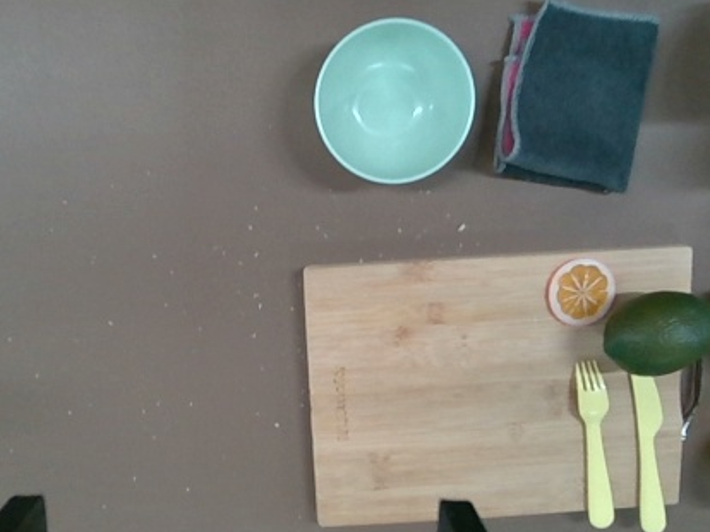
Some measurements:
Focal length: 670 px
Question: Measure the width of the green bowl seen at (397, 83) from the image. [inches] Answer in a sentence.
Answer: The width across the green bowl seen at (397, 83) works out to 4.7 inches.

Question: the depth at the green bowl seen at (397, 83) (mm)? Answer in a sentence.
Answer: From where the picture was taken, the green bowl seen at (397, 83) is about 525 millimetres away.

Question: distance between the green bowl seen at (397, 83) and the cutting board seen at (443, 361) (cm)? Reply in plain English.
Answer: Straight-line distance, the green bowl seen at (397, 83) to the cutting board seen at (443, 361): 23.5 centimetres.

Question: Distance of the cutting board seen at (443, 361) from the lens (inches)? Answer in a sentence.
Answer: The estimated depth of the cutting board seen at (443, 361) from the camera is 22.5 inches.

